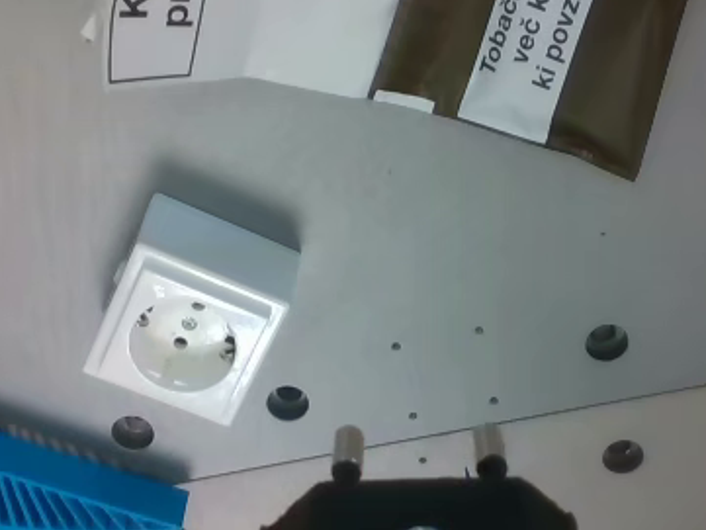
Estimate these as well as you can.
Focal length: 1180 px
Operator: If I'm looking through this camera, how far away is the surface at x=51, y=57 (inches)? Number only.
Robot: 17.7
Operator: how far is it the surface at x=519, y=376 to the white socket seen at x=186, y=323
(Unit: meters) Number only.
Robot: 0.143
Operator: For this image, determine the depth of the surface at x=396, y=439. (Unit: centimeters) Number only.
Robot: 52.5
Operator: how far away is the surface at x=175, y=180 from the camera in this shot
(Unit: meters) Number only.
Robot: 0.471
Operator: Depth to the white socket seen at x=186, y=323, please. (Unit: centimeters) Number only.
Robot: 46.3
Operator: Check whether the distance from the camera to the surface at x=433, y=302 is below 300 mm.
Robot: nope
